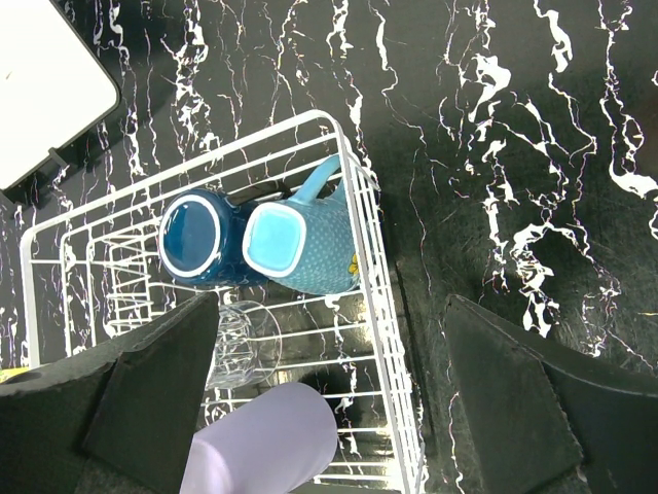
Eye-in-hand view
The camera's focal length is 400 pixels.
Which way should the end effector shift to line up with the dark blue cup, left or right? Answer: Easy: left.
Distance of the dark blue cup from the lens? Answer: I'd say 340mm.
